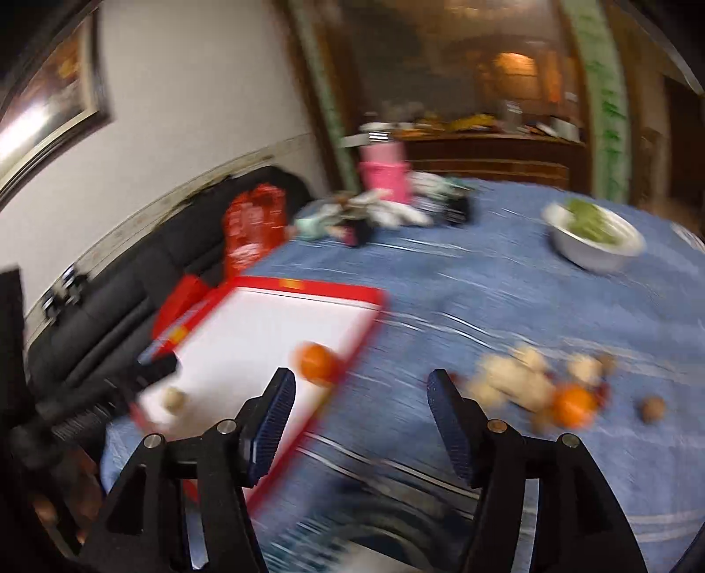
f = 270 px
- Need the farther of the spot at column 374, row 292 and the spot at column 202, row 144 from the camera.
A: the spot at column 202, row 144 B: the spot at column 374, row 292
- A
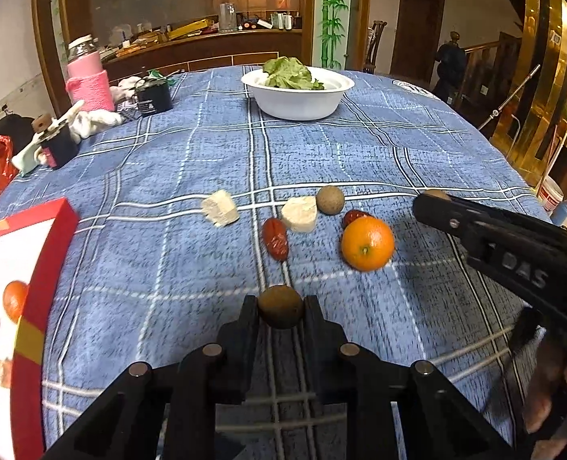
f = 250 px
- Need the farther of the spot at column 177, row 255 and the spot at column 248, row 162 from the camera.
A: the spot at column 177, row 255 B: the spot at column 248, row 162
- B
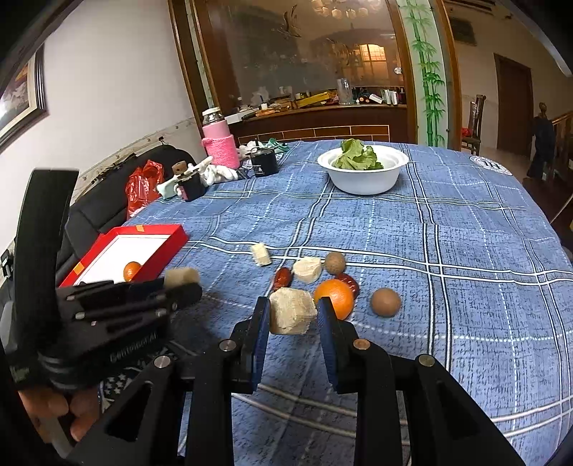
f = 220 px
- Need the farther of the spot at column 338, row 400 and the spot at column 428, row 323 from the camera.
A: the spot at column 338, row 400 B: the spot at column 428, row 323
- B
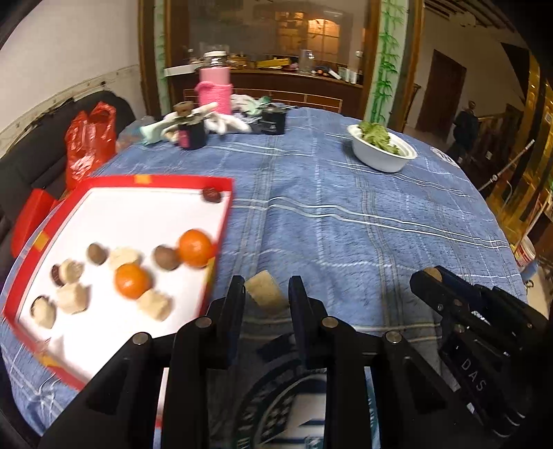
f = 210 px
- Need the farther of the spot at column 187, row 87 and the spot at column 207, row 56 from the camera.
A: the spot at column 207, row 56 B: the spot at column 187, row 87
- B
